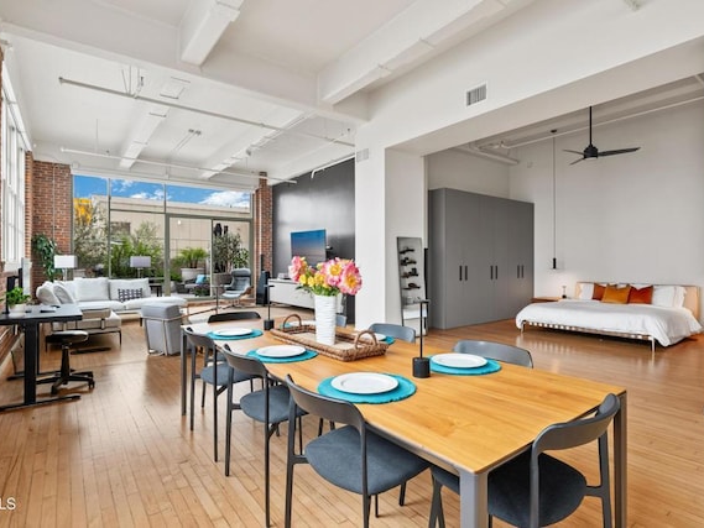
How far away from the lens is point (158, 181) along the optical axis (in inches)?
384

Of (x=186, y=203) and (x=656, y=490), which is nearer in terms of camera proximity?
(x=656, y=490)

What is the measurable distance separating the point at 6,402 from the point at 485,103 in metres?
5.41

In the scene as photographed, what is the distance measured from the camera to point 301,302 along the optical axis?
9.40 metres

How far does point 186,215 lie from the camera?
10.3m

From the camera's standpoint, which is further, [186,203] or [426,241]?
[186,203]

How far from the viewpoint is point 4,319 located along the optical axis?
10.8 ft

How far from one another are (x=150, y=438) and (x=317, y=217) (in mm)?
7048

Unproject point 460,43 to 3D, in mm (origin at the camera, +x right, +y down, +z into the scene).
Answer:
(1247, -2522, 4635)

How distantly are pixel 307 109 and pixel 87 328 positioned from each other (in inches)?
174

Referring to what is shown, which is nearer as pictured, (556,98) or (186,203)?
(556,98)

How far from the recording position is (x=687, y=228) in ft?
21.9

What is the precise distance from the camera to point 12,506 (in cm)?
205

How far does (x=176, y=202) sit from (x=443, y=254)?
6.87 m

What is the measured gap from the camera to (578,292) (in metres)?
7.85

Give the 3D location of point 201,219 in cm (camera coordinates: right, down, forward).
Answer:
(-389, -115, 1057)

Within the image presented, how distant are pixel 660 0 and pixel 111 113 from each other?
7.31m

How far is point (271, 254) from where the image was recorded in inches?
445

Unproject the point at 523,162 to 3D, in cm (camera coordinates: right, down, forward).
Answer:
(377, -222, 885)

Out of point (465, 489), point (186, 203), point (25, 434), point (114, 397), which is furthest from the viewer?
point (186, 203)

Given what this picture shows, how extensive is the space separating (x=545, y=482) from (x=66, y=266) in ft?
26.6

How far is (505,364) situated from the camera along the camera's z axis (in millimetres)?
2011

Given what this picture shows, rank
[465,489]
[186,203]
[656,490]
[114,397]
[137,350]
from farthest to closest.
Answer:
[186,203] → [137,350] → [114,397] → [656,490] → [465,489]
